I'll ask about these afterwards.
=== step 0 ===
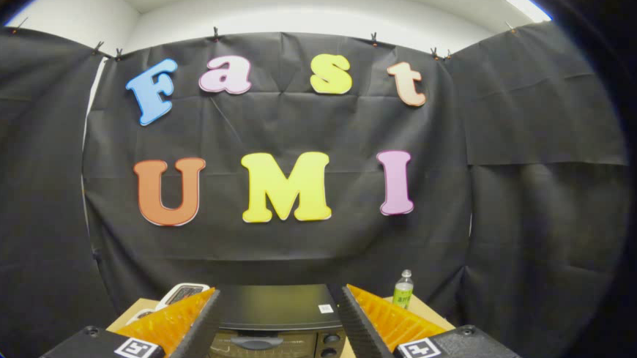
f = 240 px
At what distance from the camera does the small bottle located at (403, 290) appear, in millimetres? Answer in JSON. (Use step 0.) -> {"value_mm": 641}
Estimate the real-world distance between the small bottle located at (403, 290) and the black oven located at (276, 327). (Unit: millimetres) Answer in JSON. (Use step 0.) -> {"value_mm": 438}
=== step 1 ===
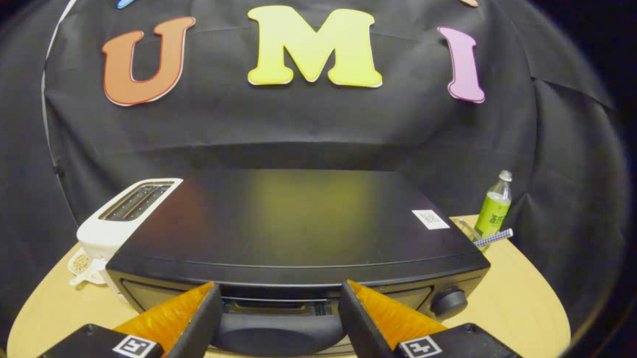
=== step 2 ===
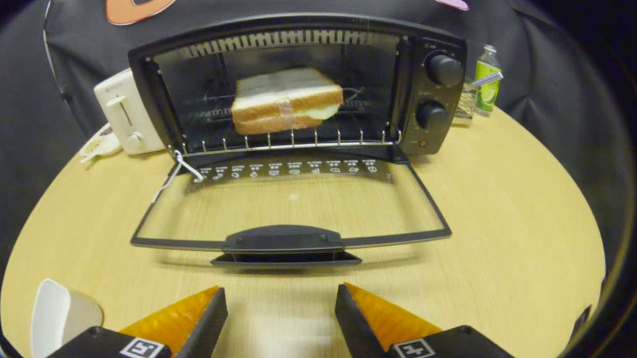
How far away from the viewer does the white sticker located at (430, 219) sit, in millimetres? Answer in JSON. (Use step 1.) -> {"value_mm": 235}
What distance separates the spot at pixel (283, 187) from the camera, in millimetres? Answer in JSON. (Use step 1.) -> {"value_mm": 287}
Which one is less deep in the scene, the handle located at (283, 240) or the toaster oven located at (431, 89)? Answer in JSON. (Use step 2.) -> {"value": "handle"}
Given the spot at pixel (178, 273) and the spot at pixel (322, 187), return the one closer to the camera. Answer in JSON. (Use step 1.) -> {"value": "spot at pixel (178, 273)"}
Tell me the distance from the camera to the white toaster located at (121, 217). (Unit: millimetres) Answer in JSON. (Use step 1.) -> {"value_mm": 237}
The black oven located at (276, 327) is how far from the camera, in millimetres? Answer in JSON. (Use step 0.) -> {"value_mm": 400}
